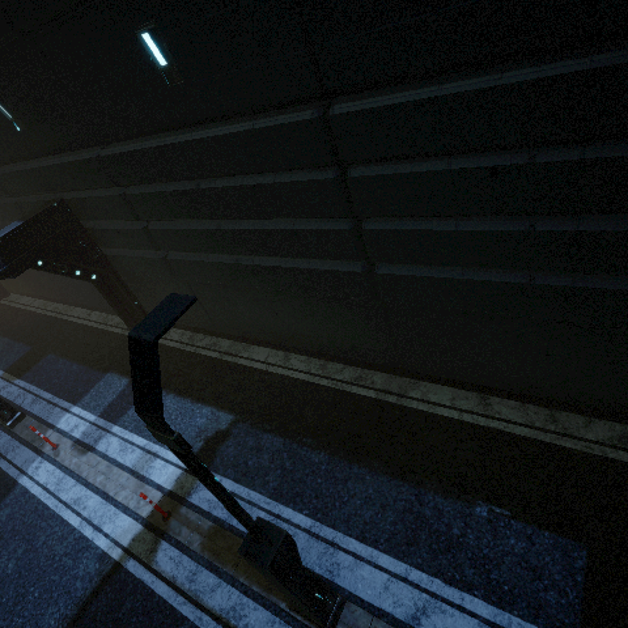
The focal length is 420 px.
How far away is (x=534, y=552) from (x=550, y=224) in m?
4.78

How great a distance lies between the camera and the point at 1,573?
8.97 metres

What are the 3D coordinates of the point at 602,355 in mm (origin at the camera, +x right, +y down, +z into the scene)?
(4563, 644, 6660)

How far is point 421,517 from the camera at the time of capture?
716 centimetres

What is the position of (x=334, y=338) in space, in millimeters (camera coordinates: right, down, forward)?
(481, 566, 10020)

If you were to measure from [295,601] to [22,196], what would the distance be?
13669 mm

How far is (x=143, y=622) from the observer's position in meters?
7.34

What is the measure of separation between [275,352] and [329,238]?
4.80m

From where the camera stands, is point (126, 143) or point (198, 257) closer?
point (126, 143)

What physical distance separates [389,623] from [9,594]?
7652 mm

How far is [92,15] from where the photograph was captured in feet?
22.6

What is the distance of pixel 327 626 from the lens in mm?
6199

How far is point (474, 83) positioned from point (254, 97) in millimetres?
3356

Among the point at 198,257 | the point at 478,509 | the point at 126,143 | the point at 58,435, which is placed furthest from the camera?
the point at 58,435

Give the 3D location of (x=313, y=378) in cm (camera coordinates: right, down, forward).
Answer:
(-2, 157, 1029)

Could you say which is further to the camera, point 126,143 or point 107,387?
point 107,387

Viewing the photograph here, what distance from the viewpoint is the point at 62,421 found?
12154mm

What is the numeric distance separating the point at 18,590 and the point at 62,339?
9359 mm

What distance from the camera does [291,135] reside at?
6374mm

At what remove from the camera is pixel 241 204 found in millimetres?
8021

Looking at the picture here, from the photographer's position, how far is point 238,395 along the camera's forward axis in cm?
1067

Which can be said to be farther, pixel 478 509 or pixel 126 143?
pixel 126 143

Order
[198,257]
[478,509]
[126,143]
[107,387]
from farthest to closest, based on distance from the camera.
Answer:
1. [107,387]
2. [198,257]
3. [126,143]
4. [478,509]
